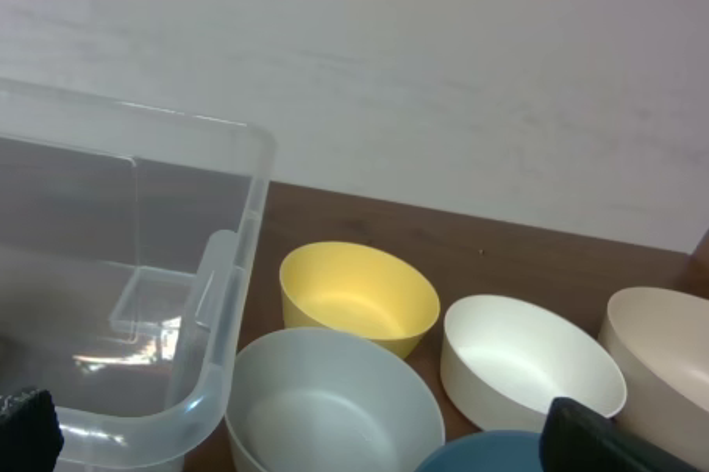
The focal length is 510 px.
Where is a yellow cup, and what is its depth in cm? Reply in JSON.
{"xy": [356, 293], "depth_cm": 42.1}
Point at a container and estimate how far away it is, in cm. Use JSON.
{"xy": [100, 191], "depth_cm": 36.2}
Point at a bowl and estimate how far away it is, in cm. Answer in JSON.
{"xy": [336, 430], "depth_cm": 30.3}
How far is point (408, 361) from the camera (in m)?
0.367
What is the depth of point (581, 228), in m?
0.620
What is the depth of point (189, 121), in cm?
34.2
